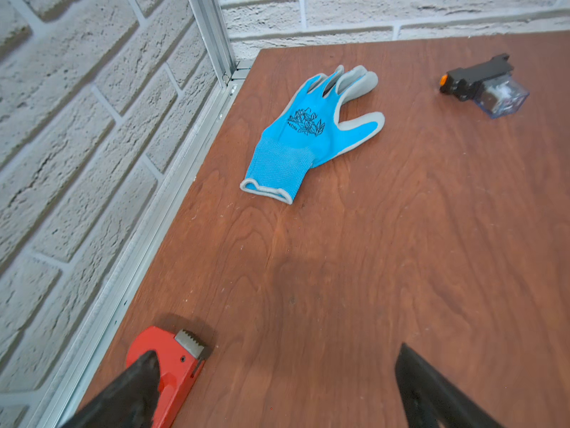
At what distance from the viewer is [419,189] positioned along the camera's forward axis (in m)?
0.245

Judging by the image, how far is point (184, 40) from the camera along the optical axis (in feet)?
1.257

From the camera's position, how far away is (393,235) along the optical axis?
0.739 ft

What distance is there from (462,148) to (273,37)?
0.352m

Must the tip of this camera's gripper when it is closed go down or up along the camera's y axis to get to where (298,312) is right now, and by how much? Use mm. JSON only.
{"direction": "down", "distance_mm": 27}

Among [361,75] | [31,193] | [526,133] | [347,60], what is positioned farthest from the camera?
[347,60]

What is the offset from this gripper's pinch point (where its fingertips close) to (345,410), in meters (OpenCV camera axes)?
(0.044, 0.076, 0.071)

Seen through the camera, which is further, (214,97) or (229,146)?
(214,97)

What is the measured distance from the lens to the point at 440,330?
0.181 meters

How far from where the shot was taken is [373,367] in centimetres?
17.5

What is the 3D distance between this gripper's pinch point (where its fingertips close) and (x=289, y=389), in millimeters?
109

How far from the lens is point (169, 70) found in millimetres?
360

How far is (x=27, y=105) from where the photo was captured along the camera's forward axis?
206 mm

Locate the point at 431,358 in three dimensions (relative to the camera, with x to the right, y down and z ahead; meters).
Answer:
(0.106, 0.098, 0.173)

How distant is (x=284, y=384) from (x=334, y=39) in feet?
1.531

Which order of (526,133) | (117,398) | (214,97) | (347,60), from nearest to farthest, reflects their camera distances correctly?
(117,398) < (526,133) < (347,60) < (214,97)

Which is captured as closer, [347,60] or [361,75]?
[361,75]

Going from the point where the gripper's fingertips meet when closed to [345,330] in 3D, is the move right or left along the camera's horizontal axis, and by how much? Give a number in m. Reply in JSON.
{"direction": "right", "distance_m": 0.050}

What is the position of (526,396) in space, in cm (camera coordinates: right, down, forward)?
(15.6, 11.0, 15.5)

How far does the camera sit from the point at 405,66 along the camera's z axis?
35.2 centimetres

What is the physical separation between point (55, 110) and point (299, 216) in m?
0.254

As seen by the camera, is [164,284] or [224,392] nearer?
[224,392]

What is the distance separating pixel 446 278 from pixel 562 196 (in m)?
0.133

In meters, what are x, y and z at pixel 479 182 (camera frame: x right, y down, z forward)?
(0.190, -0.029, 0.238)

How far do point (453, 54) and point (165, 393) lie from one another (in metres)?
0.498

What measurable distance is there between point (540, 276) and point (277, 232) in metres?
0.216

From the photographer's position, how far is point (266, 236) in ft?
0.807
